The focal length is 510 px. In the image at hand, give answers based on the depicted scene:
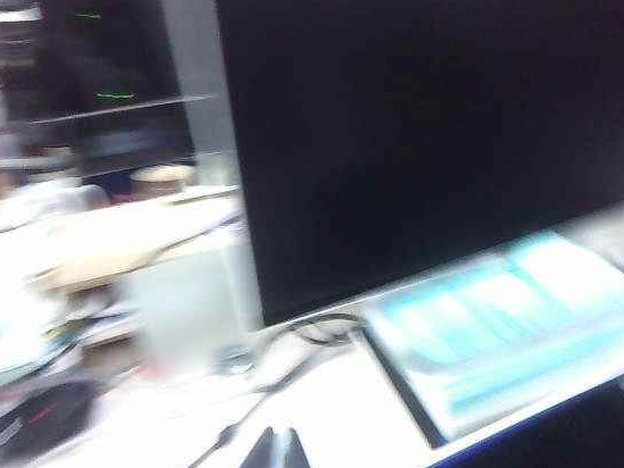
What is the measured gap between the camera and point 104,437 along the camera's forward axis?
560 mm

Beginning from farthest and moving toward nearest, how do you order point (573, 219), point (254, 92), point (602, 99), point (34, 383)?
point (34, 383)
point (573, 219)
point (602, 99)
point (254, 92)

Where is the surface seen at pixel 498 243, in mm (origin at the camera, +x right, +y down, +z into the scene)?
(164, 8, 449)

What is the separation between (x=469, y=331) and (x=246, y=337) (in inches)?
10.31

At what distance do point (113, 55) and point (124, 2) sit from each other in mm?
57

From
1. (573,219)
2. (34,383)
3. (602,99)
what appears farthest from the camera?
(34,383)

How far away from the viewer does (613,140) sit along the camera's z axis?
439 mm

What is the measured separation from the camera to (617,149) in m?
0.446

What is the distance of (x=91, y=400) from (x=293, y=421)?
0.244 metres

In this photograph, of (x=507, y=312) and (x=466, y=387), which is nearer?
(x=466, y=387)

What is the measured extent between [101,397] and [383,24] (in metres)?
0.523

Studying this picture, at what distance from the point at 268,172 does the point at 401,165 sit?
101 mm

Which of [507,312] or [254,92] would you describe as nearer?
[254,92]

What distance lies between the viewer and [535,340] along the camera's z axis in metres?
0.453

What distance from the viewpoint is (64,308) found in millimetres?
598

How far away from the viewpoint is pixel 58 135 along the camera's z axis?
0.608 m

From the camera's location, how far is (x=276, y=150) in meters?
0.326

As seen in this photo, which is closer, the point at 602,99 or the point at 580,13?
the point at 580,13

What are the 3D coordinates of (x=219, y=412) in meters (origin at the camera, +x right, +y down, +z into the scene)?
(-0.100, 0.195, 0.566)

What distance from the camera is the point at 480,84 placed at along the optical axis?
0.361 meters

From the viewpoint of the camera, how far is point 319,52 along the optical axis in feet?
0.993

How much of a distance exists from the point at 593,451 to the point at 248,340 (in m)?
0.367

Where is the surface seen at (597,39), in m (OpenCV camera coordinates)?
(0.212, -0.145, 0.379)
